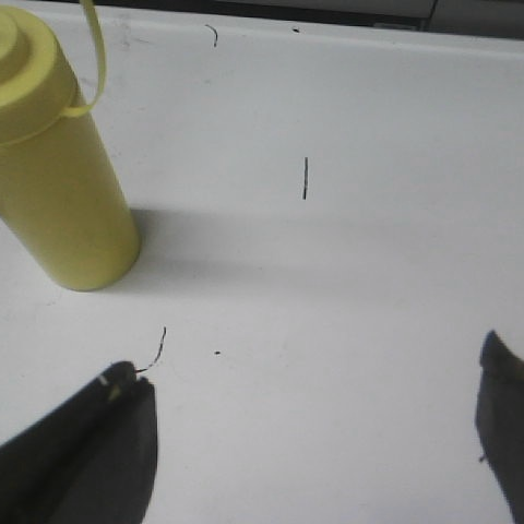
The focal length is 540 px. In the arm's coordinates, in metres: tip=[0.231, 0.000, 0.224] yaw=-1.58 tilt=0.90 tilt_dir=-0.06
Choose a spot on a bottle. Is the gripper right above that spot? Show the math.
Bottle: pixel (30, 153)
Going straight down, the gripper lands at: (296, 503)
Offset right in the picture ≈ -0.114 m
Offset up in the picture ≈ 0.121 m
Picture right, in the arm's axes = (cos(yaw), sin(yaw)) = (cos(-1.58), sin(-1.58)) = (-0.009, -1.000)
Picture up, in the arm's axes = (-sin(yaw), cos(yaw)) = (1.000, -0.009)
Move = offset right × picture right + offset up × picture up = -0.114 × (-0.009, -1.000) + 0.121 × (1.000, -0.009) = (0.122, 0.113) m
Goal = tip + move = (0.231, 0.000) + (0.122, 0.113) = (0.353, 0.113) m
Length of the move = √(0.122² + 0.113²) = 0.166 m
Lined up (within 0.02 m)? 0.166 ≥ 0.02, so no
